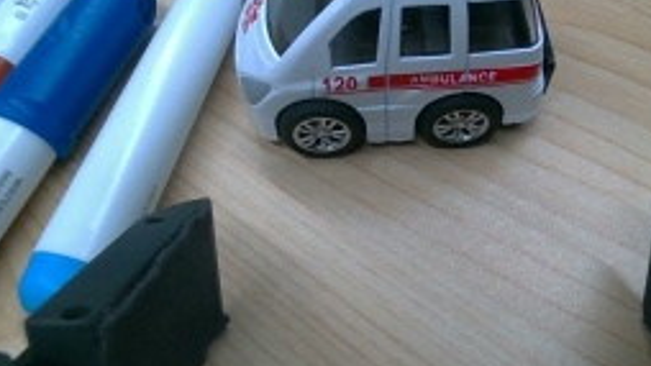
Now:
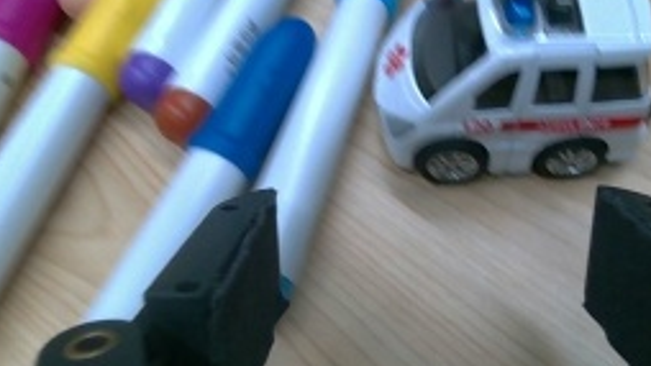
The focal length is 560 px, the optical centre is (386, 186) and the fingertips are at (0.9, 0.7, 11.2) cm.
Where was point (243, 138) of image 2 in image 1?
[49, 103]
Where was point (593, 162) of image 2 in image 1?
[486, 125]
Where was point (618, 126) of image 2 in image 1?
[508, 79]
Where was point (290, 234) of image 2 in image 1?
[115, 219]
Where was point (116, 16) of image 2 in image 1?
out of view
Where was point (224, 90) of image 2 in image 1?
[30, 48]
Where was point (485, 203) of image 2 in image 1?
[367, 178]
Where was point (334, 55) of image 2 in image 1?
[188, 11]
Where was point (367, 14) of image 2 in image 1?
out of view
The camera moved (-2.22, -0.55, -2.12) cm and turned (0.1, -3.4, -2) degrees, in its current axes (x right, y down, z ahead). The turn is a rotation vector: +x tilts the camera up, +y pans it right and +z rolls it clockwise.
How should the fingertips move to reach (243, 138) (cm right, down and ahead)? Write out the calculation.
Match in image 1: (49, 103)
Lens distortion: small
Corrected for the turn = (49, 103) rotated by (-0.1, 3.4, 2) degrees = (96, 96)
Disparity in x = 96 - 243 = -147 px
Pixels from centre = 96 - 386 = -290 px
Depth = (focal length × move right - pixels from centre × move ahead) / disparity = (560 × (-2.22) - (-290) × (-2.12)) / (-147) = (-1243.2 - 614.8) / (-147) = -1858 / (-147) = 12.6 cm
Right of the camera = (x - centre x) × depth / focal length = (243 - 386) × 12.6 / 560 = -3.2 cm
Down from the camera = (y - centre y) × depth / focal length = (138 - 186) × 12.6 / 560 = -1.1 cm
From the fingertips = (right, down, depth) - fingertips = (-3.2, -1.1, 12.6) - (0.9, 0.7, 11.2) = (-4.1, -1.8, 1.4) cm
Would closing now pinch that exact spot? no
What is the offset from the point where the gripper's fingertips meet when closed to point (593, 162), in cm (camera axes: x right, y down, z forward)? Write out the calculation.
Match in image 1: (486, 125)
Lens distortion: small
Corrected for the turn = (486, 125) rotated by (-0.1, 3.4, 2) degrees = (523, 129)
Disparity in x = 523 - 593 = -70 px
Pixels from centre = 523 - 386 = 137 px
Depth = (focal length × move right - pixels from centre × move ahead) / disparity = (560 × (-2.22) - 137 × (-2.12)) / (-70) = (-1243.2 - (-290.44)) / (-70) = -952.76 / (-70) = 13.6 cm
Right of the camera = (x - centre x) × depth / focal length = (593 - 386) × 13.6 / 560 = 5.0 cm
Down from the camera = (y - centre y) × depth / focal length = (162 - 186) × 13.6 / 560 = -0.6 cm
From the fingertips = (right, down, depth) - fingertips = (5.0, -0.6, 13.6) - (0.9, 0.7, 11.2) = (4.1, -1.3, 2.4) cm
Would closing now pinch that exact spot? no
